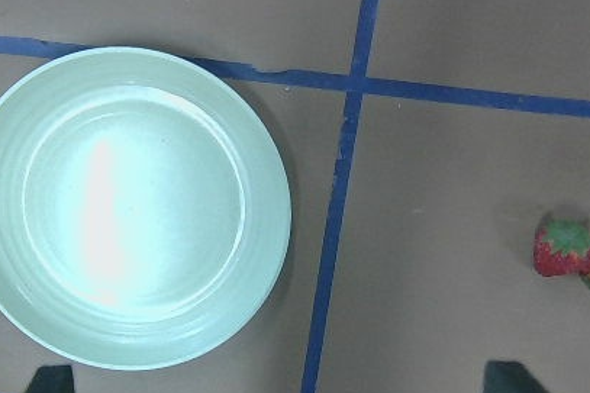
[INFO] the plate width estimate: 197 millimeters.
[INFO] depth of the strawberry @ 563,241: 403 millimeters.
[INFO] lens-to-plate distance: 421 millimeters.
